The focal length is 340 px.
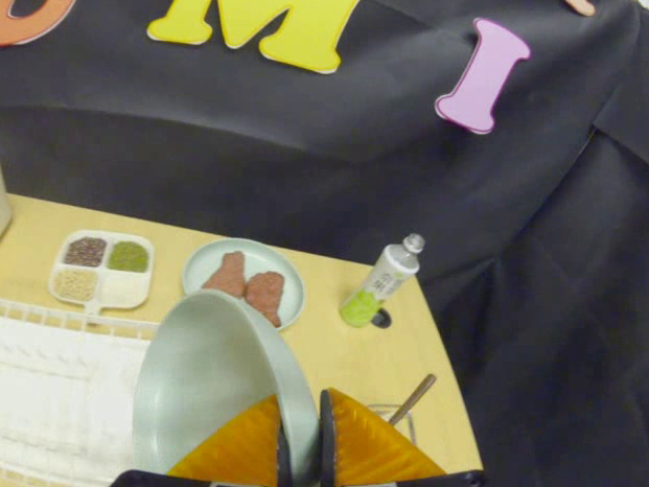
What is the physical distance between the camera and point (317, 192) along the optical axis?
720 millimetres

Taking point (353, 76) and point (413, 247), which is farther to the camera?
point (353, 76)

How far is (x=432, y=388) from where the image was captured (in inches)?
21.34

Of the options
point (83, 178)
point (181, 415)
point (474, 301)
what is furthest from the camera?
point (474, 301)

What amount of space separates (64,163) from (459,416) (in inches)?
38.21

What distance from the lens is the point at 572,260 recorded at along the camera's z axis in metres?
0.721

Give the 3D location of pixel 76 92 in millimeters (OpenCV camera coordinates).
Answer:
(-450, -333, 429)

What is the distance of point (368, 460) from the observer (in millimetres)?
84

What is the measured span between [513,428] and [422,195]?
2.651 feet

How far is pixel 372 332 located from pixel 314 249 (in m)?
0.312

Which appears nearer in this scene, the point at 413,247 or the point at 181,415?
the point at 181,415

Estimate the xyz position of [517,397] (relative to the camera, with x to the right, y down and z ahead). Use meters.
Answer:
(0.565, 0.495, 0.750)

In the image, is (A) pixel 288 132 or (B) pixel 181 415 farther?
(A) pixel 288 132

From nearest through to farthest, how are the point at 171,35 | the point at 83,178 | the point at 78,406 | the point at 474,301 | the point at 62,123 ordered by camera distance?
the point at 78,406, the point at 171,35, the point at 62,123, the point at 83,178, the point at 474,301

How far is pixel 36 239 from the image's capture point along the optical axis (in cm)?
44.5

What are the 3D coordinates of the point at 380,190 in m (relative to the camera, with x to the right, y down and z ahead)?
(0.127, -0.137, 0.743)

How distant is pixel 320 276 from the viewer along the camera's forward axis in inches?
26.41

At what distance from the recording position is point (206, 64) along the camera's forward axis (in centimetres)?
48.0

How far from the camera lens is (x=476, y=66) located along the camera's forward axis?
545 millimetres

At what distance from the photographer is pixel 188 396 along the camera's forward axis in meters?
0.204

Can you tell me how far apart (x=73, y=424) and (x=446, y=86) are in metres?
0.882

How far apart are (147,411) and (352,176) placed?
625 mm

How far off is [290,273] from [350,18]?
55.7 centimetres
